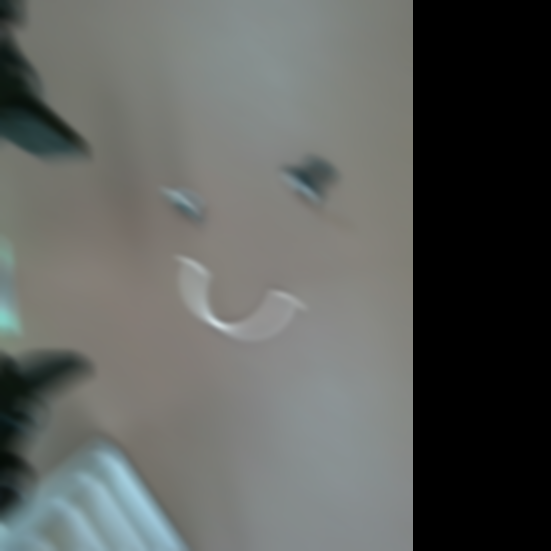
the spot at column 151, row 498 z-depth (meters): 0.599
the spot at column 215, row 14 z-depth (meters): 0.595
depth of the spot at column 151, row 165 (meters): 0.612
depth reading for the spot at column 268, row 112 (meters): 0.576
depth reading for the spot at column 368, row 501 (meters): 0.535
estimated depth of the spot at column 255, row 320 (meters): 0.573
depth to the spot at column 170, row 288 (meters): 0.601
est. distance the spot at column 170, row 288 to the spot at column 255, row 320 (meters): 0.159
